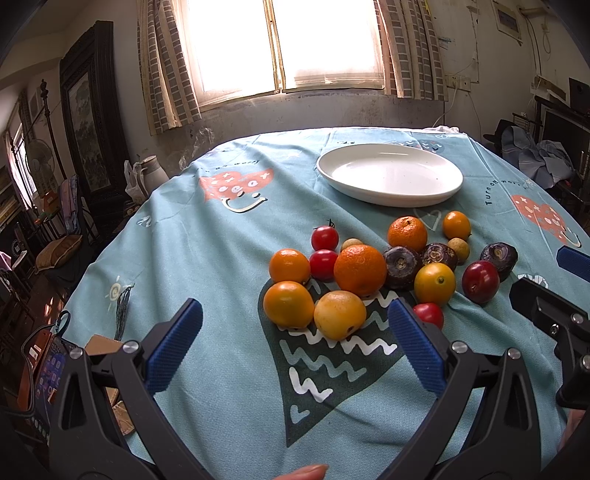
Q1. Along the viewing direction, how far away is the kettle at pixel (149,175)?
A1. roughly 86.3 cm

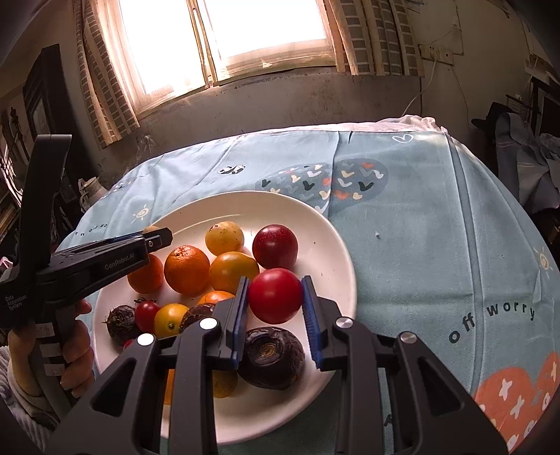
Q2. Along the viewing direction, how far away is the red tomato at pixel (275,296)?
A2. roughly 10.5 cm

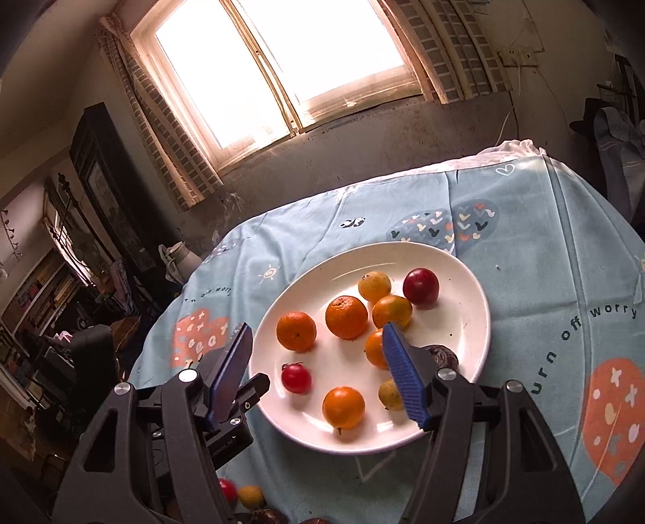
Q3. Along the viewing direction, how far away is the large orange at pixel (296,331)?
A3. roughly 27.0 cm

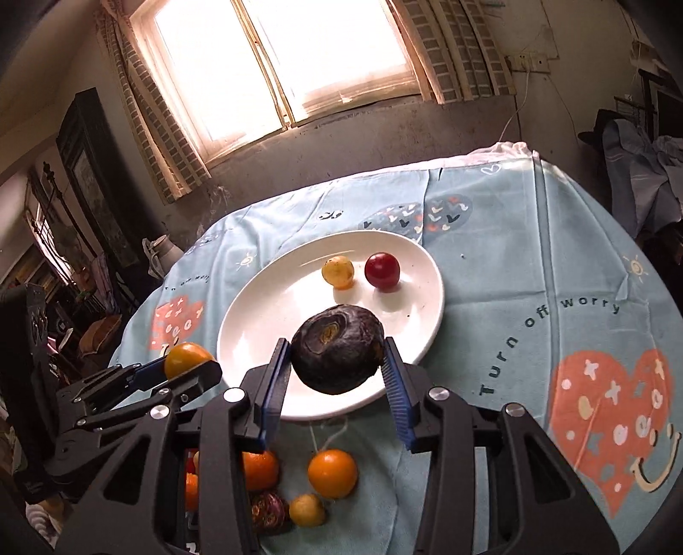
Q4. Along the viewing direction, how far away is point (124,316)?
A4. roughly 144.3 cm

